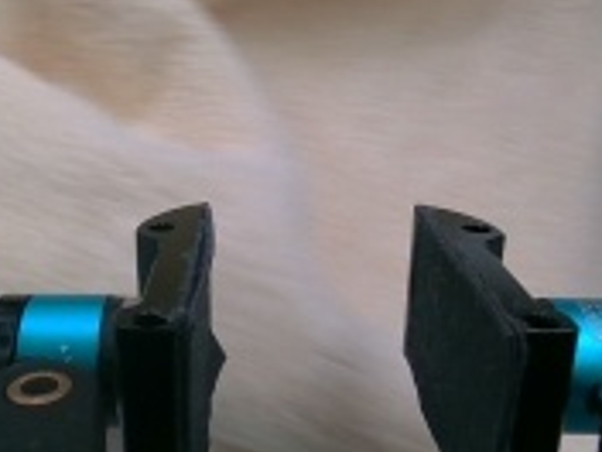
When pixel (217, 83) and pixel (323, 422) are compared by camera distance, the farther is pixel (217, 83).
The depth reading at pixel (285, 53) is 23cm.
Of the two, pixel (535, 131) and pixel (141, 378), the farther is pixel (535, 131).
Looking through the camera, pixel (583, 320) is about 8cm away.
